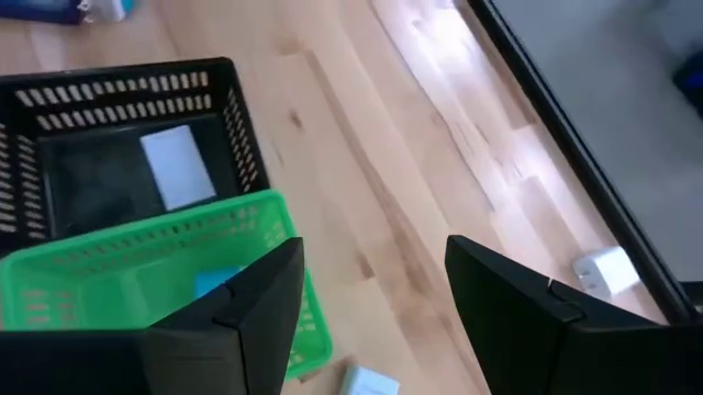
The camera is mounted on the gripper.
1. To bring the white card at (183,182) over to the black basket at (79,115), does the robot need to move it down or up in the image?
up
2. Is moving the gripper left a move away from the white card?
no
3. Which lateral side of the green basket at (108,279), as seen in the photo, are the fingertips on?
right
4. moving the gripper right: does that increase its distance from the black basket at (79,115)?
yes
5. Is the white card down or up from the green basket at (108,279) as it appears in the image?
up
